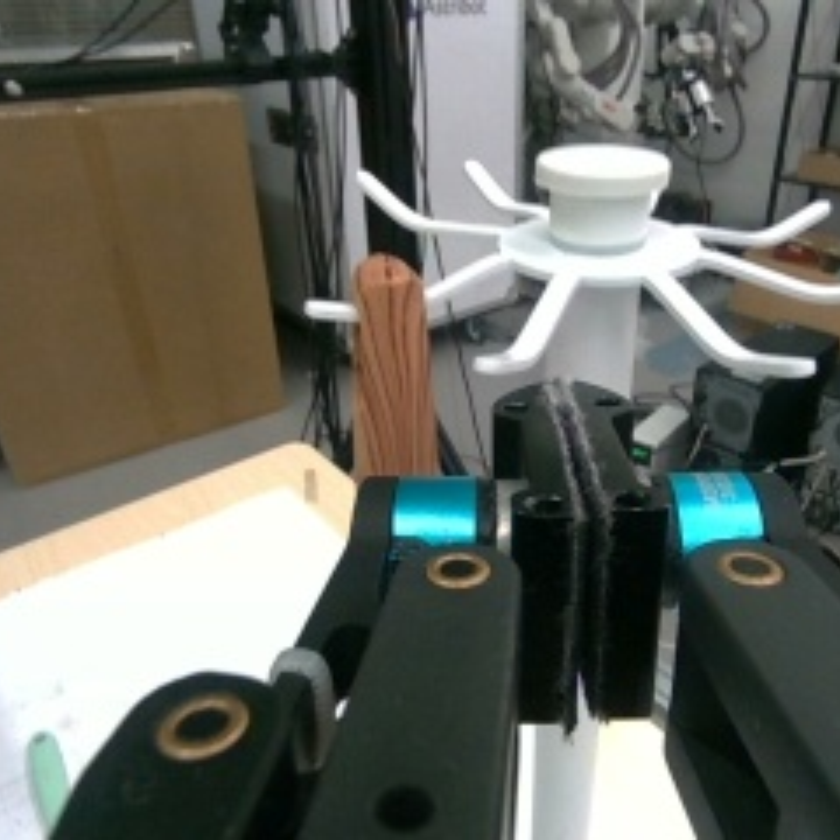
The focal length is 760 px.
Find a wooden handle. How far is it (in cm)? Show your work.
Pixel: (397, 449)
Edges: (355, 367), (428, 367)
Span in pixels = 428 - 355 = 73 px
Real span ≈ 1.3 cm
Distance from the camera = focal length * real span / span in pixels = 760 * 1.3 / 73 = 13.5 cm
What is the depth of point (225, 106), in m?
1.851
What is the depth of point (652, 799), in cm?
49.0
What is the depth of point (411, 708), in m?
0.053
